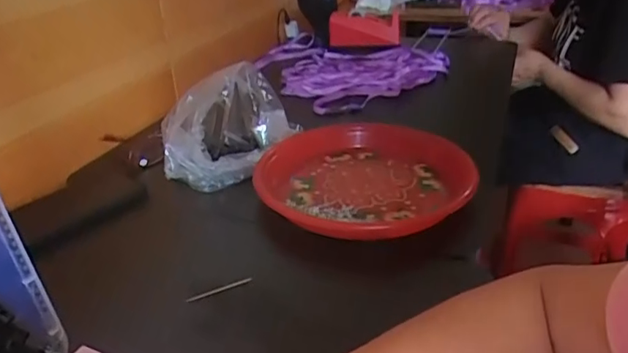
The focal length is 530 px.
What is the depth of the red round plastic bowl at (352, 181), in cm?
58.8
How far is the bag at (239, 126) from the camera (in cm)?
62.5
